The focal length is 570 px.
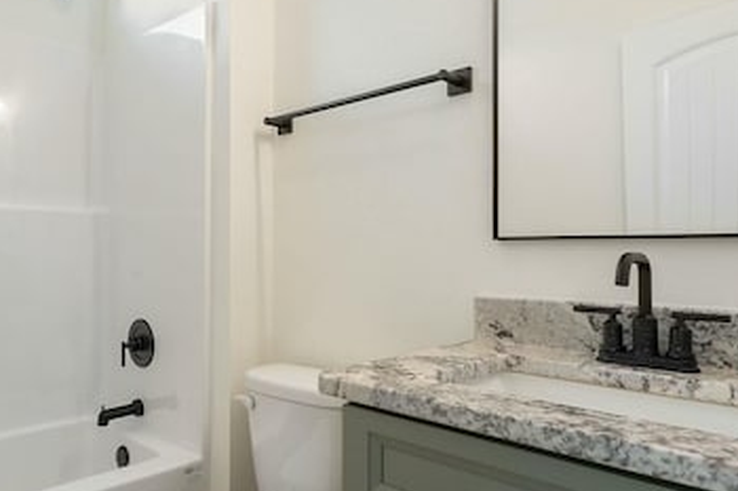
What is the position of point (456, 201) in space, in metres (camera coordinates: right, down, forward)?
(0.20, -0.11, 1.50)

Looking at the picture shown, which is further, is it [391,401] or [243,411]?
[243,411]

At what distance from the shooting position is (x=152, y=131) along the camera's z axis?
1.94 metres

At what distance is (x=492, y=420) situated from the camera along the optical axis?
824mm

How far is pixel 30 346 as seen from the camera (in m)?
1.97

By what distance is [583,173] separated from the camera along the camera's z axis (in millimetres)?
1343

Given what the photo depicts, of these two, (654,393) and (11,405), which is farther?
(11,405)

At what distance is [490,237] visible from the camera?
1.45m

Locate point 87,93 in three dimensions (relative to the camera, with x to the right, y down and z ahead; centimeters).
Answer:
(-115, -62, 217)

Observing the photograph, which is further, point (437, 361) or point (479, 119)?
point (479, 119)

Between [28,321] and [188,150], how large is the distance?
0.92 metres

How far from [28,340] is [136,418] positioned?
513 mm

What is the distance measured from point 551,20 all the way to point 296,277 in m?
0.98

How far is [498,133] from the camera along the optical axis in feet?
4.68

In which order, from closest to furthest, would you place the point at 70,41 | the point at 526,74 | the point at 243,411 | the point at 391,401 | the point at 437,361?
the point at 391,401 < the point at 437,361 < the point at 526,74 < the point at 243,411 < the point at 70,41

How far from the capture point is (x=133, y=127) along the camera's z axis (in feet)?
6.66

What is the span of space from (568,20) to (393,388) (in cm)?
92

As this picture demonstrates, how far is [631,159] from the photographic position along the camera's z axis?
1.29m

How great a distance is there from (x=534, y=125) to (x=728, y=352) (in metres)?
0.58

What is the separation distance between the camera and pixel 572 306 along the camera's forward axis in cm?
129

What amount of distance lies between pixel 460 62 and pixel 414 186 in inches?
12.9

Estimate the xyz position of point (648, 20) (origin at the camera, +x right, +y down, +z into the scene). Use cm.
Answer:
(53, -45, 126)

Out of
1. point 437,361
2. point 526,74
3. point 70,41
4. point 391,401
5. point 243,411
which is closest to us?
point 391,401
